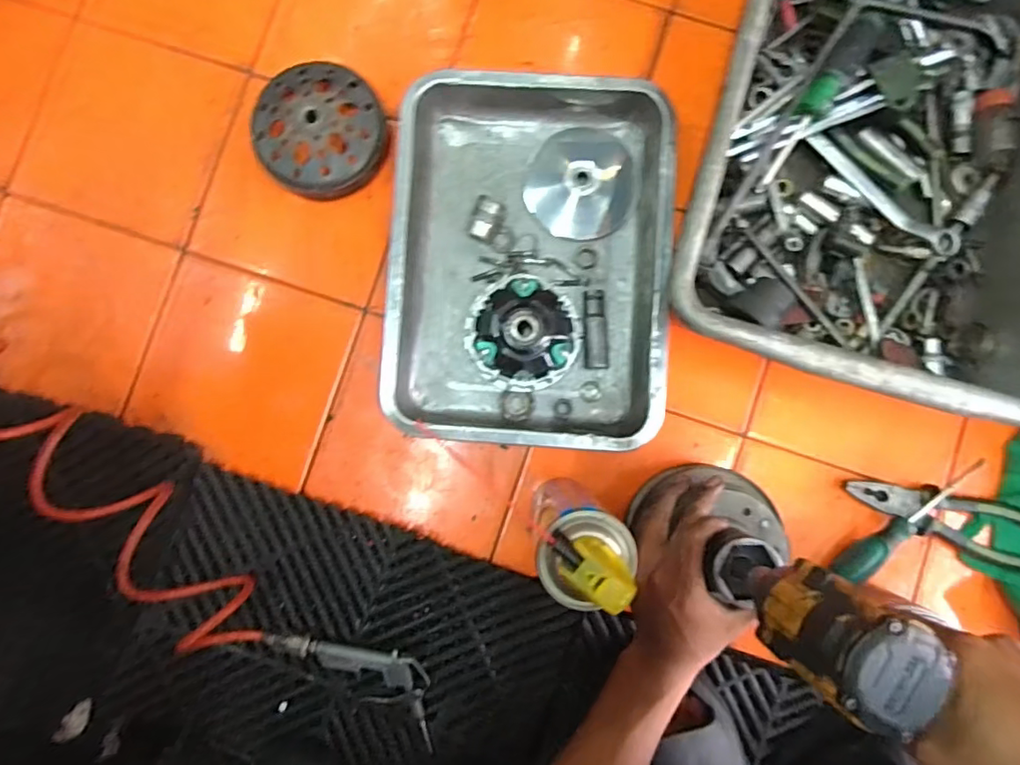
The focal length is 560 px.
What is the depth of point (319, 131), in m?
0.535
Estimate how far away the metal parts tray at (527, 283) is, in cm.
54.6
